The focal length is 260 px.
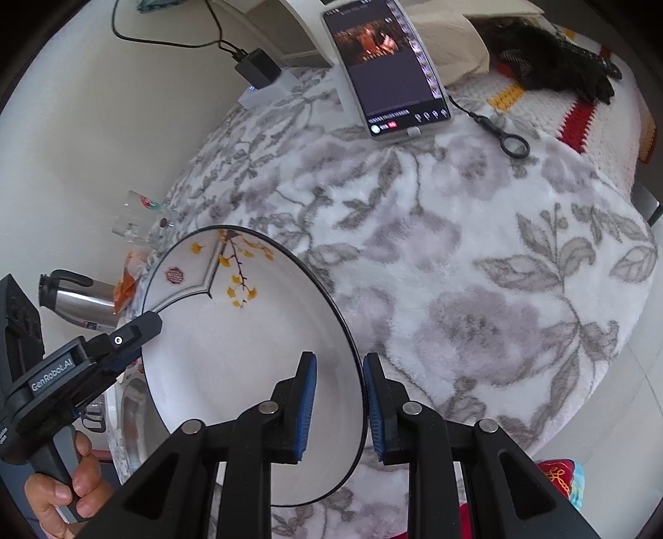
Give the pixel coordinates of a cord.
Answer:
(514, 145)

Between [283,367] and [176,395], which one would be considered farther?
[176,395]

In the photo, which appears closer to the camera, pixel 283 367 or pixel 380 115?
pixel 283 367

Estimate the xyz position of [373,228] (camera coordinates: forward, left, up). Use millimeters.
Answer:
(182, -28, 47)

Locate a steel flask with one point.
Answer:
[78, 299]

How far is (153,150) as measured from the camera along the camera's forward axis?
1.340 ft

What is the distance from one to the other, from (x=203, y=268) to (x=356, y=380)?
0.118m

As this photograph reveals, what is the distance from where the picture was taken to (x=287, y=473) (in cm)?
12.4

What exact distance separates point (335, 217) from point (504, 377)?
0.169 metres

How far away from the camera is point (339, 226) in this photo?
0.198 meters

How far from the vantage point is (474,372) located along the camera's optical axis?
0.128 meters

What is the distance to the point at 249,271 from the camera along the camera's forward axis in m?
0.141

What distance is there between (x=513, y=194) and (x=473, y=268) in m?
0.064

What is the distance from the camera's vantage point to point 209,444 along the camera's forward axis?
6.4 cm

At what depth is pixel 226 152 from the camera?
351 millimetres

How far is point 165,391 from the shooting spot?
6.27 inches

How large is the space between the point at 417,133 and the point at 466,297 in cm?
13.6

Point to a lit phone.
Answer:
(385, 70)

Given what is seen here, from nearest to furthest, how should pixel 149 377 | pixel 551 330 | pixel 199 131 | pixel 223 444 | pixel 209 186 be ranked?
1. pixel 223 444
2. pixel 551 330
3. pixel 149 377
4. pixel 209 186
5. pixel 199 131

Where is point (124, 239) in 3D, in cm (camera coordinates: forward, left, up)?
(49.3, 56.4, 13.9)
